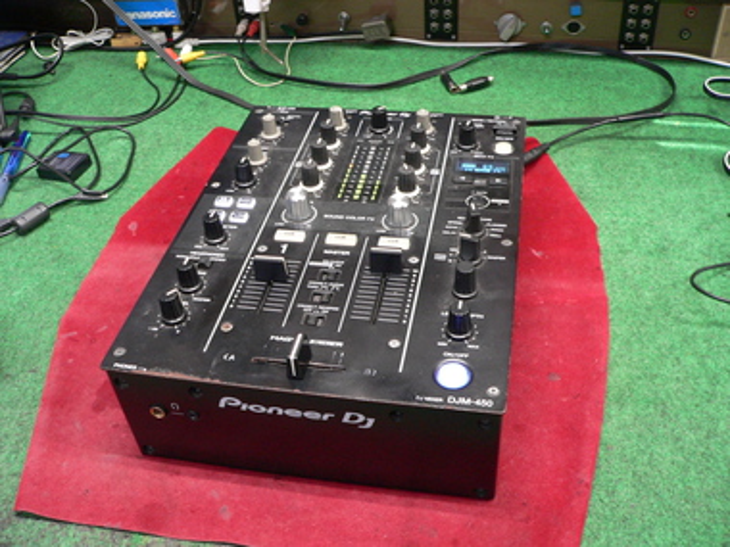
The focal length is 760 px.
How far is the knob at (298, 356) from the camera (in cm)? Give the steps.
Opposite edges: (305, 335), (291, 379)
True size ≈ 2.6 cm
Size in the image = √((305 − 291)² + (379 − 335)²) = 46 px
Distance from the camera = focal length × true size / size in the image = 760 × 2.6 / 46 = 43.0 cm
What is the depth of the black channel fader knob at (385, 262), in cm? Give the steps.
Opposite edges: (368, 260), (402, 260)
True size ≈ 2.1 cm
Size in the image = 402 − 368 = 34 px
Distance from the camera = focal length × true size / size in the image = 760 × 2.1 / 34 = 46.9 cm
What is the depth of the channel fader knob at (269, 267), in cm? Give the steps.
Opposite edges: (252, 268), (287, 268)
True size ≈ 2.2 cm
Size in the image = 287 − 252 = 35 px
Distance from the camera = focal length × true size / size in the image = 760 × 2.2 / 35 = 47.8 cm
